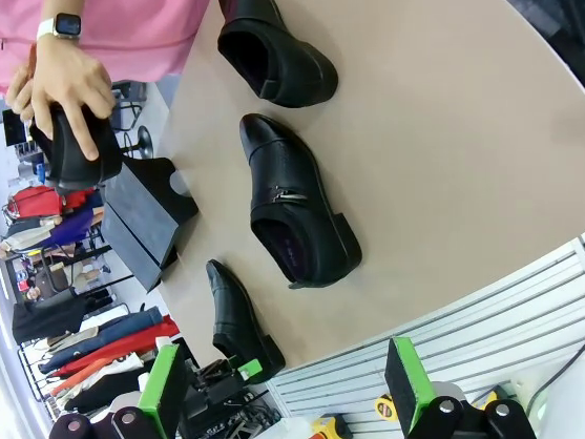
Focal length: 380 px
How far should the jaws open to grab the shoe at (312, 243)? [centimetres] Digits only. 10.4
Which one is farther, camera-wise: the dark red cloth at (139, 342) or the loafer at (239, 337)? dark red cloth
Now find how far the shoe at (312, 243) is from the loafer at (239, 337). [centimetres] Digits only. 33.4
